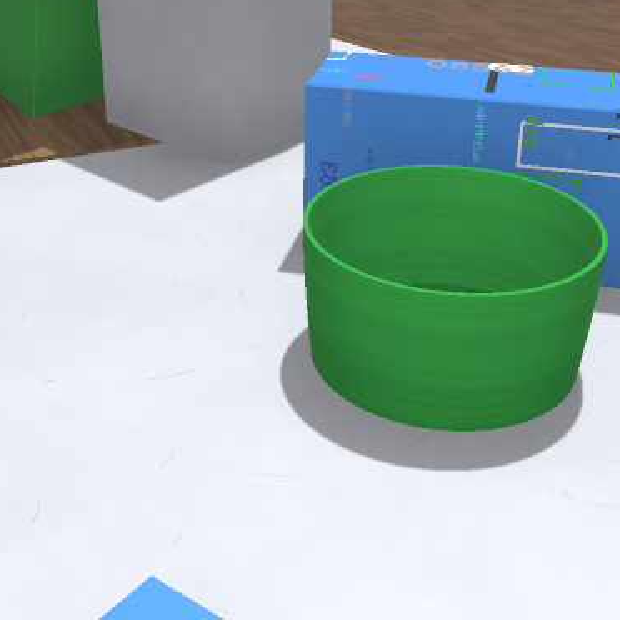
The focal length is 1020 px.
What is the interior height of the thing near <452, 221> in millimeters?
44 millimetres
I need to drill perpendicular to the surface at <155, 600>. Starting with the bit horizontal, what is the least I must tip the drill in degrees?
90 deg
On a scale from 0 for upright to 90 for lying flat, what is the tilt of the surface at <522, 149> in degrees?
0 deg
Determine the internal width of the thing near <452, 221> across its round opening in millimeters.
88 millimetres
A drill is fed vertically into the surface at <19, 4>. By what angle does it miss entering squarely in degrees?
90 deg
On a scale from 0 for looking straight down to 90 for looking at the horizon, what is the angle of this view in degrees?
60 deg
